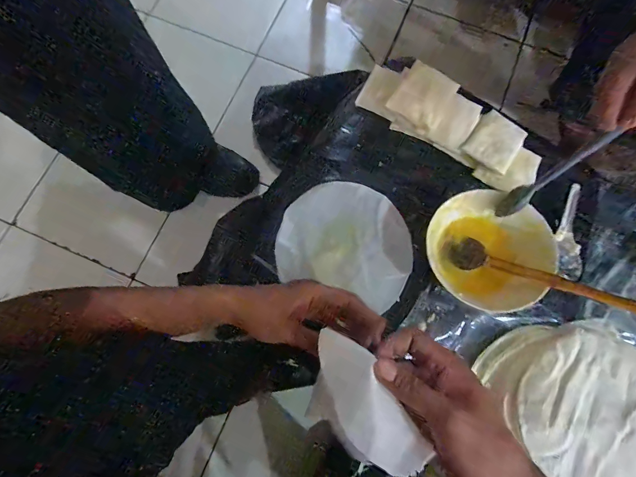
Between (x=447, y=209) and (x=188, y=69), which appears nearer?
(x=447, y=209)

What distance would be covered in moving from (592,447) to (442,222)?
0.301 metres

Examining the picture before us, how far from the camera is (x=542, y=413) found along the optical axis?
38.6 cm

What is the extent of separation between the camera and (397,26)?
0.828 metres

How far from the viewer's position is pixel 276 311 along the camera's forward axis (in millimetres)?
334

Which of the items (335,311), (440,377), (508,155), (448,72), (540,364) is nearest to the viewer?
(440,377)

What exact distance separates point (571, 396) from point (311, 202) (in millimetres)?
399

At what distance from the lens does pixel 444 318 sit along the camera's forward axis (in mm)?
442

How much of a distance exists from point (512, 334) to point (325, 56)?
732 millimetres

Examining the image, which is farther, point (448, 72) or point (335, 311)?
point (448, 72)

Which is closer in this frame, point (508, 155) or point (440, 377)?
point (440, 377)

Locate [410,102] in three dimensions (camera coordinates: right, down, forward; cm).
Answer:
(12.7, -18.7, 45.4)

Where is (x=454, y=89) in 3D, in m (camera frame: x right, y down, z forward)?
(0.185, -0.202, 0.447)

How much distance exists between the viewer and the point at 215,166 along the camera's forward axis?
670 mm

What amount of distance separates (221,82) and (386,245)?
76.4 cm

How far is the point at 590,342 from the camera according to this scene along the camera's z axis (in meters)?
0.411

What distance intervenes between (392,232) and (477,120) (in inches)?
7.84

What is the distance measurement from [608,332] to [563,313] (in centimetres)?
5.7

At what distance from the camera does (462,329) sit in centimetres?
43.5

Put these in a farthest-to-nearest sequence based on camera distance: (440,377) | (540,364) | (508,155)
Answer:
(508,155), (540,364), (440,377)

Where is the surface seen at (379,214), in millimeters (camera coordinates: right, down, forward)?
(88, -34, 468)

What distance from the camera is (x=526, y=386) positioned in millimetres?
400

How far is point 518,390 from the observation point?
0.401 m
